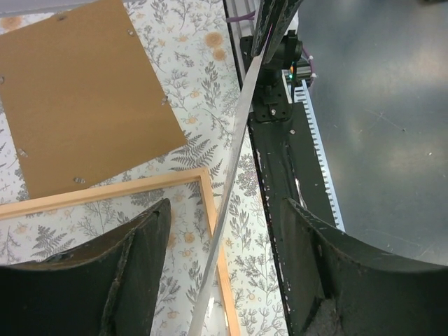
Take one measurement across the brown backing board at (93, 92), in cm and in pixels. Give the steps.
Real size ≈ 30.2 cm
Opposite edges: (8, 124), (153, 71)
Size in pixels = √((153 - 8)² + (124 - 71)²) = 154 px
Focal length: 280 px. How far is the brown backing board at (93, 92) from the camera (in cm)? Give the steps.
Depth = focal length × real size / size in pixels = 280 × 30.2 / 154 = 54.9 cm
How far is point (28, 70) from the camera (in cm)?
56.6
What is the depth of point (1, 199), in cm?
49.6
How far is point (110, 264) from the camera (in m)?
0.073
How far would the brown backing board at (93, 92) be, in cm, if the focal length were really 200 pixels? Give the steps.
Depth = focal length × real size / size in pixels = 200 × 30.2 / 154 = 39.2 cm
